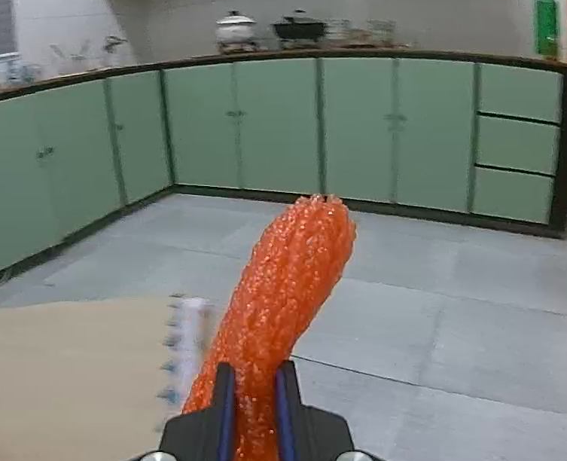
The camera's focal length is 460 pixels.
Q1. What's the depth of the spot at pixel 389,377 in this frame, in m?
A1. 1.103 m from the camera.

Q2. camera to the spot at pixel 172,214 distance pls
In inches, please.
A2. I'd estimate 92.0 in.

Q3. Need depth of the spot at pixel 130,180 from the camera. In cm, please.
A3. I'd estimate 232.1 cm.

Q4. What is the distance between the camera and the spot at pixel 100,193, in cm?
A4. Roughly 214.5 cm.

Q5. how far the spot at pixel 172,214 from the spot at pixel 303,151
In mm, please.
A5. It's about 742 mm.

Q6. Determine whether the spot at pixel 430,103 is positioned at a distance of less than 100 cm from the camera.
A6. no

